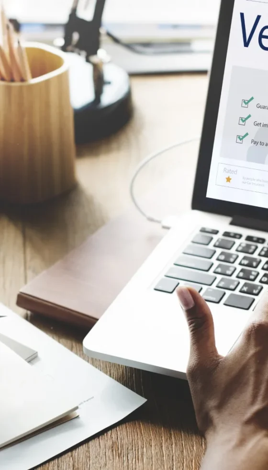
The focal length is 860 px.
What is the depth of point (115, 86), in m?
1.000
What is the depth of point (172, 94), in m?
1.110
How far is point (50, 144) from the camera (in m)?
0.828
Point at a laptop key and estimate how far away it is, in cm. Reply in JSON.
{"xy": [191, 276], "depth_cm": 68.7}
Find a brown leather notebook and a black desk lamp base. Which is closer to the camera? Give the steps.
Brown leather notebook: pixel (93, 271), depth: about 73.9 cm
Black desk lamp base: pixel (102, 108), depth: about 95.8 cm
Comparison: 73.9 < 95.8
Closer to the camera: brown leather notebook
